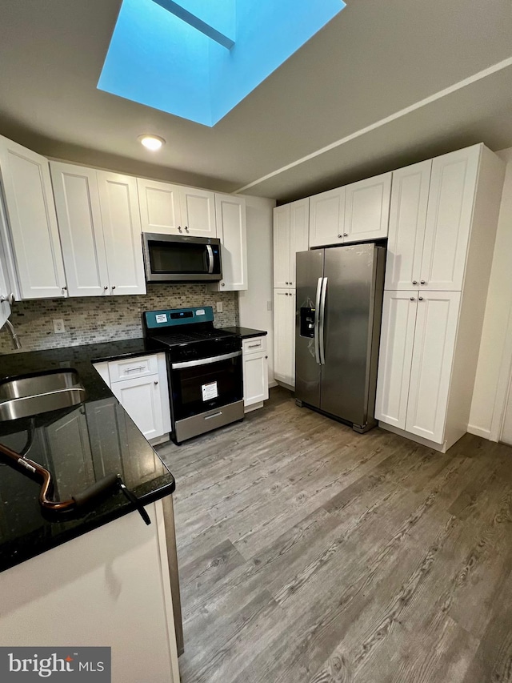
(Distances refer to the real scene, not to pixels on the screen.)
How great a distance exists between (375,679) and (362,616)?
195 mm

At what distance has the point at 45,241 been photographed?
6.28 feet

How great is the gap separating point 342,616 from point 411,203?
101 inches

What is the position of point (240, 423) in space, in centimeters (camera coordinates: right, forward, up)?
(-16, 286, -83)

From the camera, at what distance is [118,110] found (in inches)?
62.8

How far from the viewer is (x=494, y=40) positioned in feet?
3.87

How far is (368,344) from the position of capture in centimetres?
244

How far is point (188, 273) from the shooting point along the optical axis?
2.54 metres

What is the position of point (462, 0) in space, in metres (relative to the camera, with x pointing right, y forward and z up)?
(0.74, 1.02, 1.23)

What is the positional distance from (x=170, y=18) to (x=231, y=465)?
2694 millimetres

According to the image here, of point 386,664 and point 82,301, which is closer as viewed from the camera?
point 386,664

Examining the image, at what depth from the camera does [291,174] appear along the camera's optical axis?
2.63 meters

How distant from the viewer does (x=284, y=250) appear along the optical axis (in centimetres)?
324

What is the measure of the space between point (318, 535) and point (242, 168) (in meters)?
2.79

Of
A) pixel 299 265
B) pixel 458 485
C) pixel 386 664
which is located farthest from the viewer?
pixel 299 265

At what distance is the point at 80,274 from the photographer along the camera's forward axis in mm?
2113

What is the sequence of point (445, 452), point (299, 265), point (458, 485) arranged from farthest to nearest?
point (299, 265), point (445, 452), point (458, 485)

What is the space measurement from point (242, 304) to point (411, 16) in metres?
2.50

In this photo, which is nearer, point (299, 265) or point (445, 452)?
point (445, 452)

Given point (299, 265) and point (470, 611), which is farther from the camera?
point (299, 265)

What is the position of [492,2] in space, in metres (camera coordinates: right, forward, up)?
(0.85, 1.02, 1.22)

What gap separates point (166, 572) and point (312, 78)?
2121 millimetres

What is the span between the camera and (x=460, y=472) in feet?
6.91
